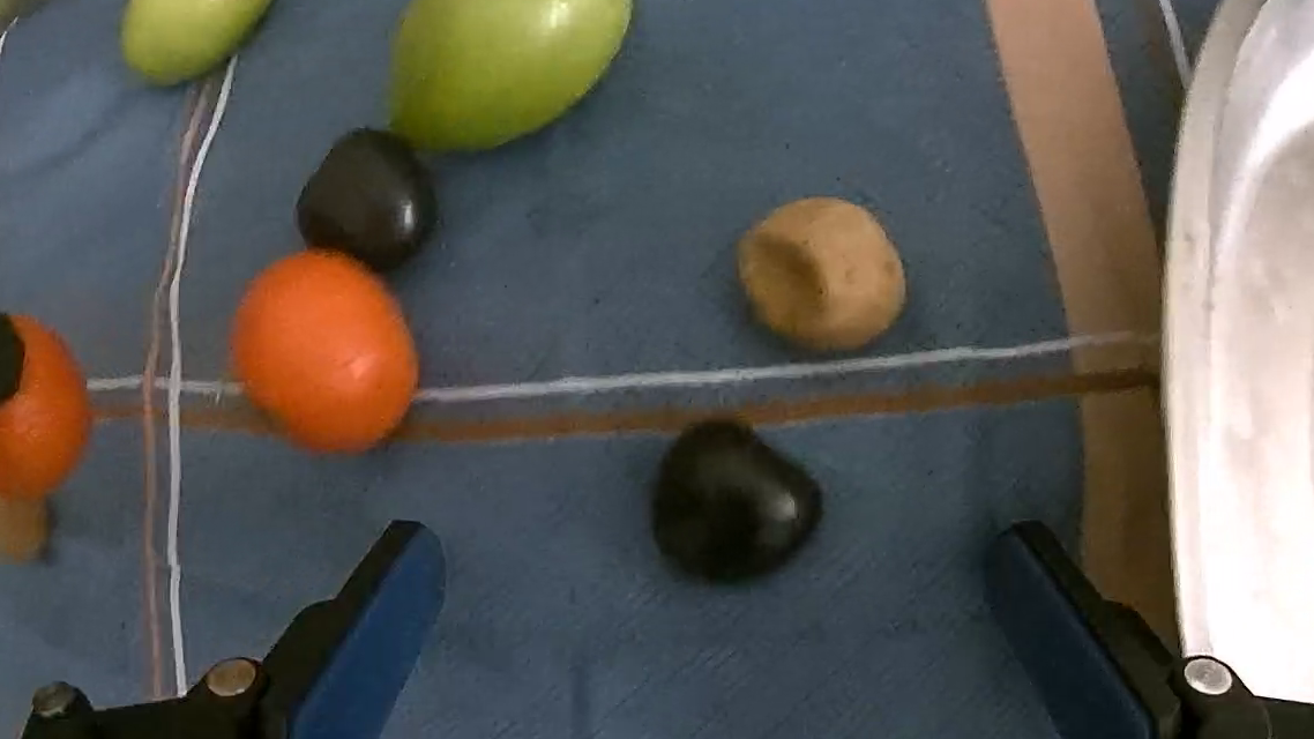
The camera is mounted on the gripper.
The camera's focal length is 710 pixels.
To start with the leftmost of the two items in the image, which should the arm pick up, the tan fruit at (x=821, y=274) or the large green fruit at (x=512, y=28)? the large green fruit
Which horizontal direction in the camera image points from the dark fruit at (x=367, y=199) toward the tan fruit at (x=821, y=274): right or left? right
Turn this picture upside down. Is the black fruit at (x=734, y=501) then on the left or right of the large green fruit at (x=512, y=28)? left
